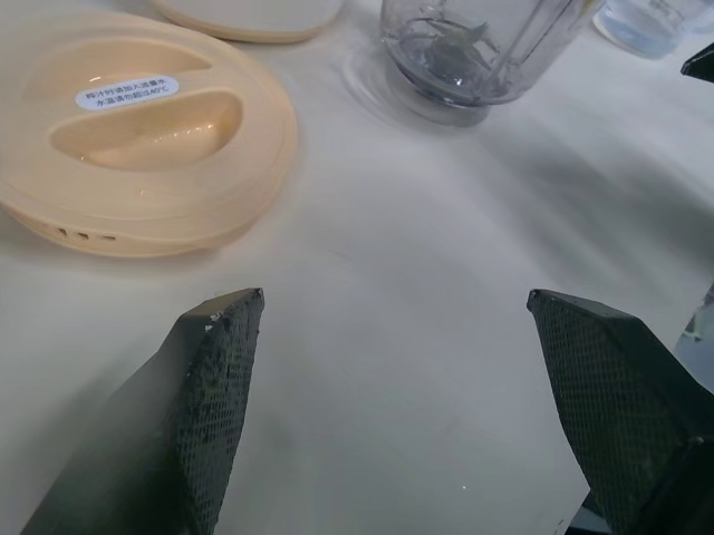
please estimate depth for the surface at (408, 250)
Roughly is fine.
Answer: around 0.20 meters
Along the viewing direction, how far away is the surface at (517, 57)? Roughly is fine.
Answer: around 0.23 meters
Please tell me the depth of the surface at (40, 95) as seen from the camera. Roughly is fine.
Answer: around 0.17 meters
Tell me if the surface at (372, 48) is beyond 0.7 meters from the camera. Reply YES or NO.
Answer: NO
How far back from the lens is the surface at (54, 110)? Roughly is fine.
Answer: around 0.17 meters
